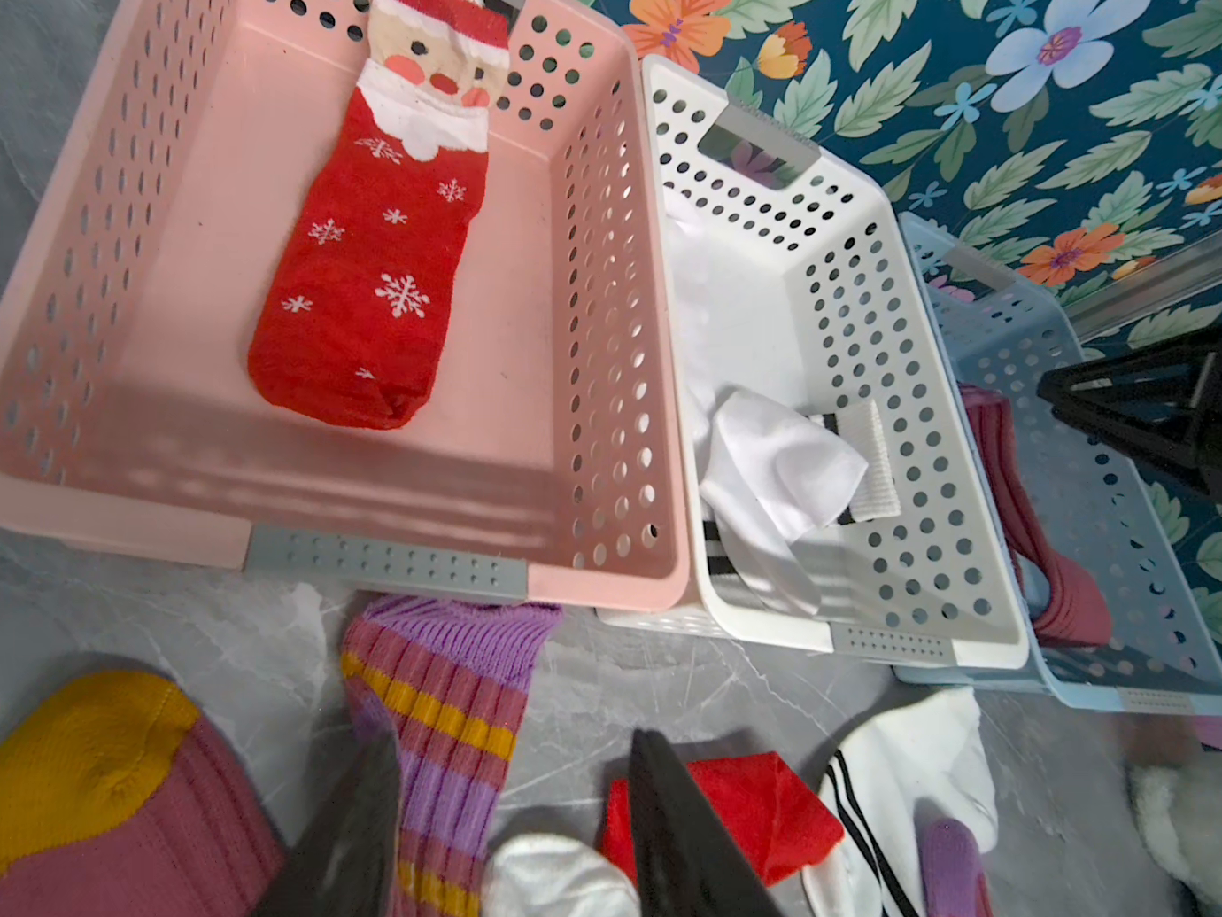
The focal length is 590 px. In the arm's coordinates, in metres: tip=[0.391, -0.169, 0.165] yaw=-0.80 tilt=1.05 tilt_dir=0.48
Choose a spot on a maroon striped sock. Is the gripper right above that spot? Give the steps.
Maroon striped sock: pixel (440, 720)
Going straight down, the gripper lands at: (333, 774)
Offset right in the picture ~ 0.036 m
Offset up in the picture ~ 0.017 m
Picture right, in the arm's axes = (cos(yaw), sin(yaw)) = (cos(-0.80), sin(-0.80)) = (0.697, -0.717)
Picture up, in the arm's axes = (-sin(yaw), cos(yaw)) = (0.717, 0.697)
Move = offset right * picture right + offset up * picture up = 0.036 * (0.697, -0.717) + 0.017 * (0.717, 0.697) = (0.037, -0.014) m
Goal = tip + move = (0.391, -0.169) + (0.037, -0.014) = (0.428, -0.183) m
Distance to move = sqrt(0.037**2 + (-0.014)**2) = 0.040 m
Lined up (within 0.02 m)? 0.040 >= 0.02, so no
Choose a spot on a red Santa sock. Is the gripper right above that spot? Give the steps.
Red Santa sock: pixel (374, 277)
Going straight down, the gripper lands at: (333, 774)
Offset right in the picture ~ -0.017 m (measured parallel to the ground, though from here the point appears right of the landing spot)
Offset up in the picture ~ 0.189 m
Picture right, in the arm's axes = (cos(yaw), sin(yaw)) = (cos(-0.80), sin(-0.80)) = (0.697, -0.717)
Picture up, in the arm's axes = (-sin(yaw), cos(yaw)) = (0.717, 0.697)
Move = offset right * picture right + offset up * picture up = -0.017 * (0.697, -0.717) + 0.189 * (0.717, 0.697) = (0.124, 0.144) m
Goal = tip + move = (0.391, -0.169) + (0.124, 0.144) = (0.515, -0.025) m
Distance to move = sqrt(0.124**2 + 0.144**2) = 0.190 m
Lined up (within 0.02 m)? 0.190 >= 0.02, so no
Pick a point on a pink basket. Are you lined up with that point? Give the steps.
Pink basket: pixel (166, 353)
Going straight down, the gripper lands at: (333, 774)
Offset right in the picture ~ -0.088 m
Offset up in the picture ~ 0.136 m
Picture right, in the arm's axes = (cos(yaw), sin(yaw)) = (cos(-0.80), sin(-0.80)) = (0.697, -0.717)
Picture up, in the arm's axes = (-sin(yaw), cos(yaw)) = (0.717, 0.697)
Move = offset right * picture right + offset up * picture up = -0.088 * (0.697, -0.717) + 0.136 * (0.717, 0.697) = (0.036, 0.158) m
Goal = tip + move = (0.391, -0.169) + (0.036, 0.158) = (0.427, -0.011) m
Distance to move = sqrt(0.036**2 + 0.158**2) = 0.162 m
Lined up (within 0.02 m)? 0.162 >= 0.02, so no
